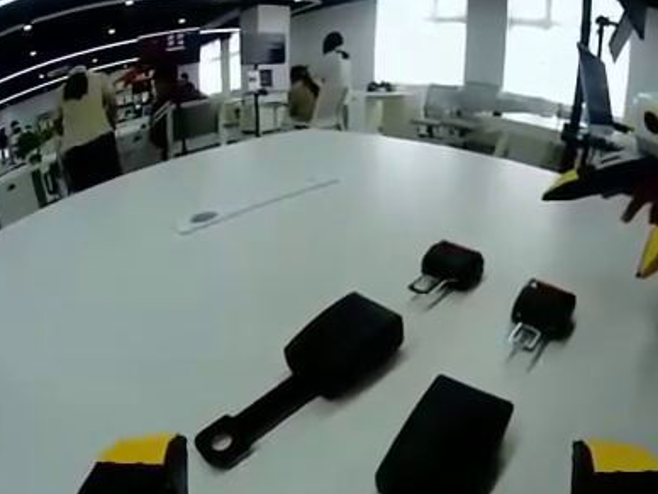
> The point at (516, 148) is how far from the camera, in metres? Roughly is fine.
Its depth is about 2.28 m.
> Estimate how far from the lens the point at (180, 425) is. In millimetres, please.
Close to 194 mm.
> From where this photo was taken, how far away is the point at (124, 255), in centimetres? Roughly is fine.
Estimated at 41 cm.
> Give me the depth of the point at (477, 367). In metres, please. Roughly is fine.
Around 0.22 m.
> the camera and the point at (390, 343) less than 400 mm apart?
Yes
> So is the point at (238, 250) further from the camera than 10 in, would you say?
Yes
